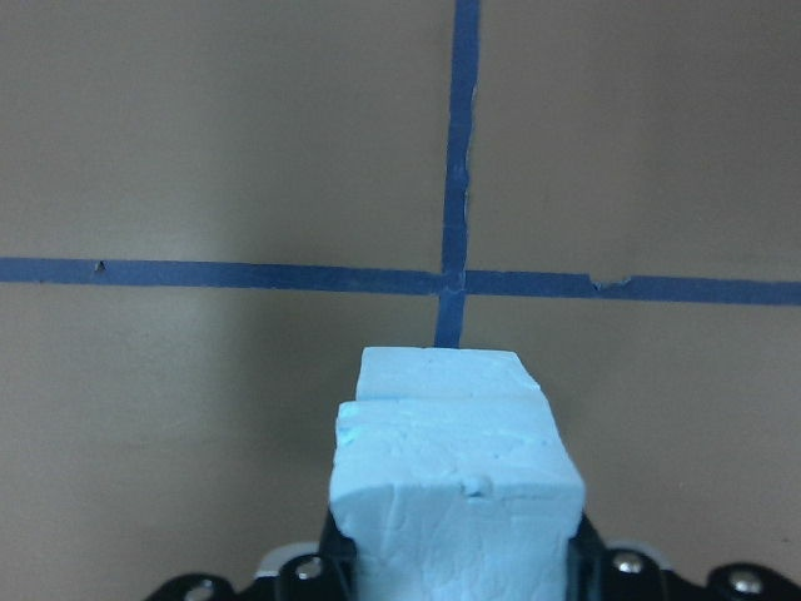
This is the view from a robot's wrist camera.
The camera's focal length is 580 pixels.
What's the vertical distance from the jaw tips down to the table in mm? 82
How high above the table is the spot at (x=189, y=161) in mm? 0
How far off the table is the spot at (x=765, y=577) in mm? 136
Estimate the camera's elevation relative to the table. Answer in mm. 229
